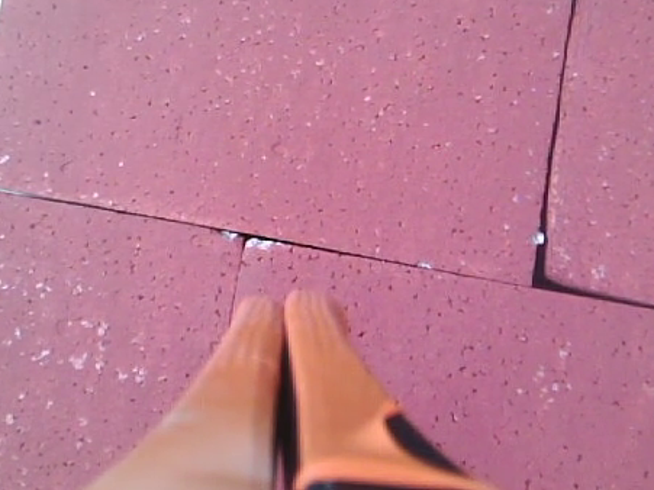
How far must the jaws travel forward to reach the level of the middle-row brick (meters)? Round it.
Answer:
0.18
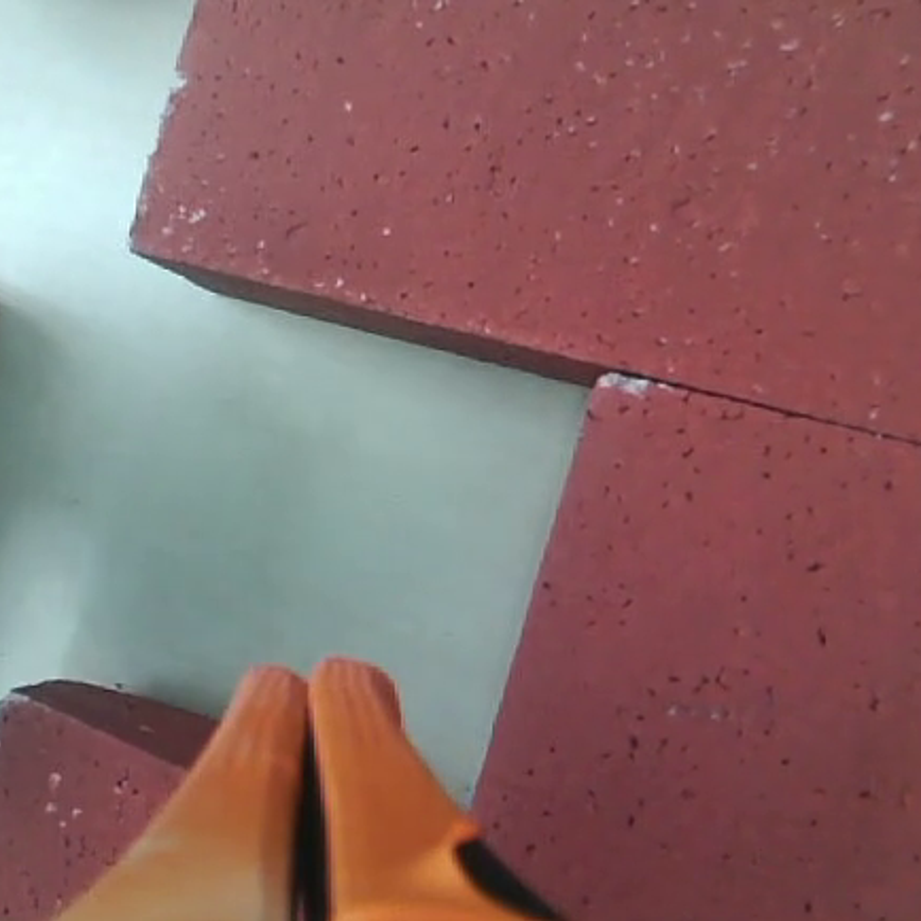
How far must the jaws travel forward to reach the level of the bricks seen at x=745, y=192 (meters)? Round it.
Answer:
0.12
